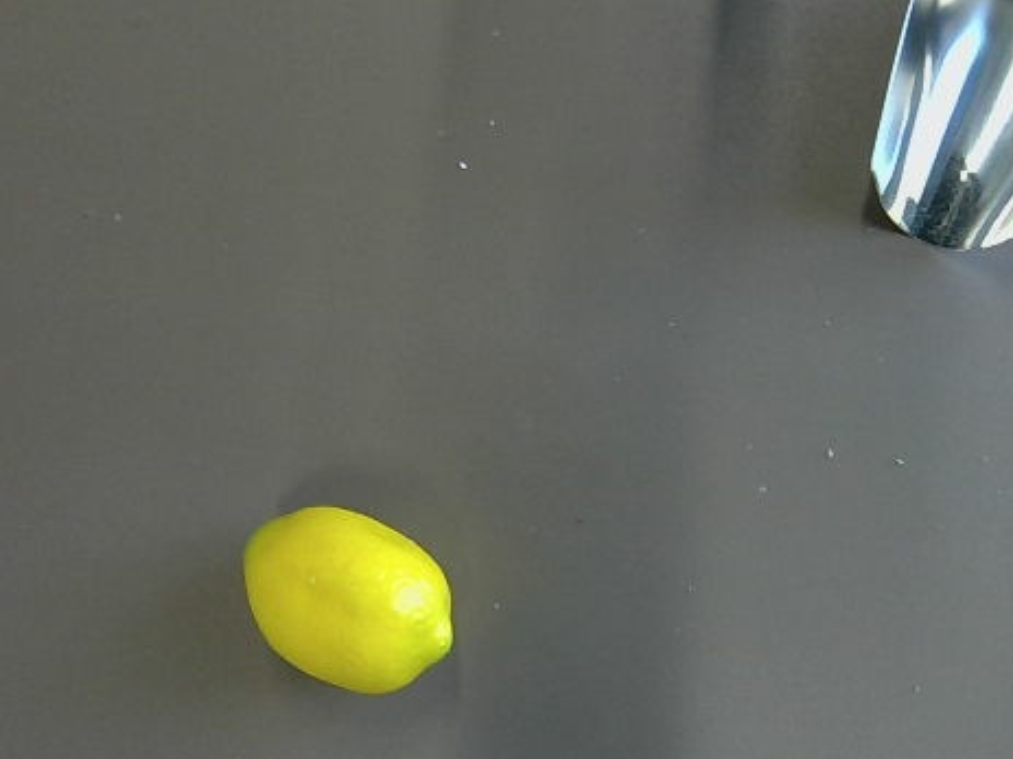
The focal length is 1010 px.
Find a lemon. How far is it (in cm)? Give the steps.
Pixel: (351, 600)
Edge pixels: (245, 548), (447, 649)
Span in the image = √((447 − 245)² + (649 − 548)²) = 226 px
Actual span ≈ 8.8 cm
Depth = focal length × actual span ÷ span in the image = 1010 × 8.8 ÷ 226 = 39.3 cm
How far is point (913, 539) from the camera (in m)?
0.405
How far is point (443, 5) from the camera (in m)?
0.456
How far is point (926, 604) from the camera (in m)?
0.401
